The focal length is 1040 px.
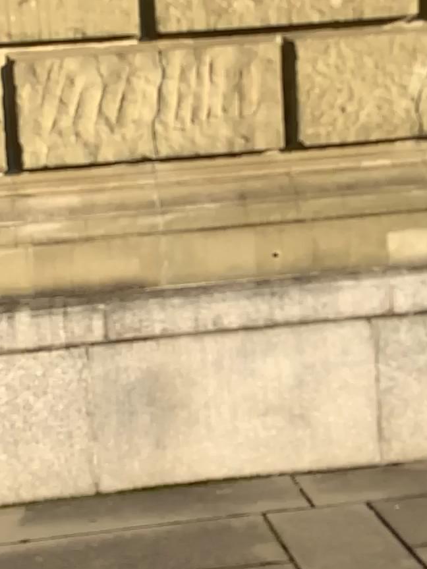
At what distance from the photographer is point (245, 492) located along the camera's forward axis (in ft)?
13.7

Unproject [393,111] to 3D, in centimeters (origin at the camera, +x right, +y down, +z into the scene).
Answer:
(76, -73, 445)

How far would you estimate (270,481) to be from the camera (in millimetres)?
4256

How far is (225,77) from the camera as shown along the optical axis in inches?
167

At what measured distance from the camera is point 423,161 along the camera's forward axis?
14.7 ft

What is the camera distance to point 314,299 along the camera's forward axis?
425 centimetres

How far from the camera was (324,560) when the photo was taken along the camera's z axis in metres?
3.55

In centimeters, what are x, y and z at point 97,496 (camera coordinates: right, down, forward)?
(-46, 83, 417)

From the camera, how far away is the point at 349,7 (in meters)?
4.32

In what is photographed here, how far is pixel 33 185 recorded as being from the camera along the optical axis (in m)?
4.16

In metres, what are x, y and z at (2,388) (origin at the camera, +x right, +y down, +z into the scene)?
(-0.82, 0.40, 4.05)

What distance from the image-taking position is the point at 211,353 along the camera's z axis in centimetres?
422
